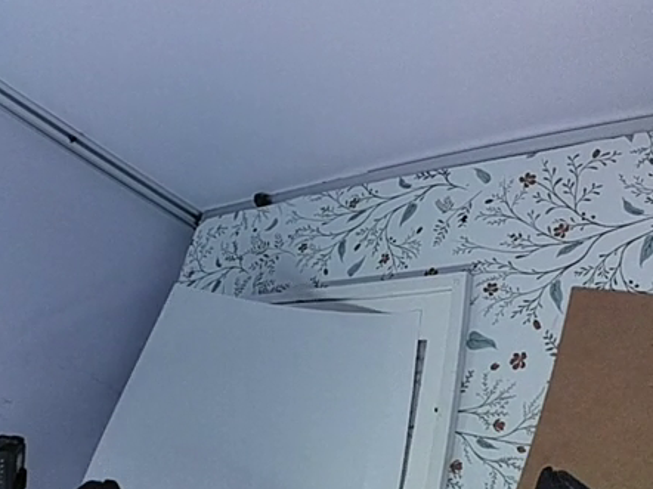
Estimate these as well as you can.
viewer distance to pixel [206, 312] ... 584 millimeters.
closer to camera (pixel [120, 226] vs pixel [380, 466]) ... Pixel [380, 466].
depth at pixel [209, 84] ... 599 millimeters.
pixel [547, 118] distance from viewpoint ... 505 millimeters.
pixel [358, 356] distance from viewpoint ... 537 millimeters.
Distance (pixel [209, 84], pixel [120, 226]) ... 374 millimeters.
